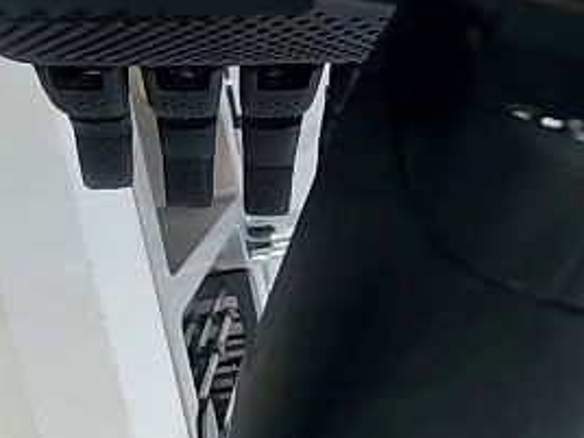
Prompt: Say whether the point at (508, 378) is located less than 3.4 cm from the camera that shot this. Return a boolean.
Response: false

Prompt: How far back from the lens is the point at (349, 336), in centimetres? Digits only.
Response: 7.3

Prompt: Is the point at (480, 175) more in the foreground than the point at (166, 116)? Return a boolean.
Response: true

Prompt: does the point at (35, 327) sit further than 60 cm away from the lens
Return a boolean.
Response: false

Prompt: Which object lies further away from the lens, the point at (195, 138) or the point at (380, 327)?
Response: point at (195, 138)

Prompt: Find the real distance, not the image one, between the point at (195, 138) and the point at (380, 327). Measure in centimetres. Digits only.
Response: 11.4

